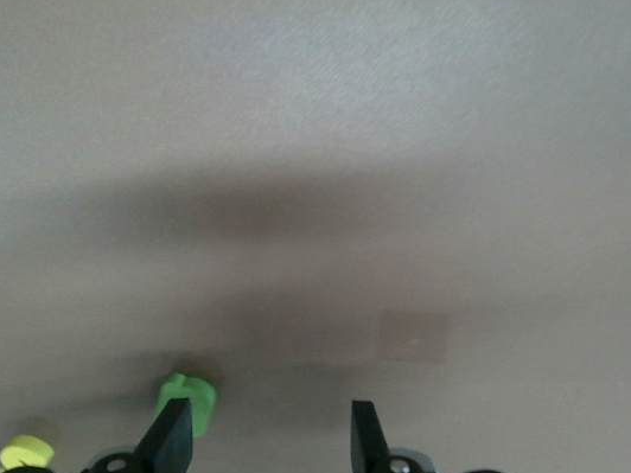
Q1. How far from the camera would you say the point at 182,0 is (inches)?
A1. 6.7 in

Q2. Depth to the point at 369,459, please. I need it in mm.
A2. 118 mm

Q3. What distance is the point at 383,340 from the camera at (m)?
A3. 0.198 m

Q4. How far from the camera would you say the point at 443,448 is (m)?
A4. 0.210 m

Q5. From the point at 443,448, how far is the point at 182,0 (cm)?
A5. 21.8 cm

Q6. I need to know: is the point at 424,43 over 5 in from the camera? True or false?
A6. true

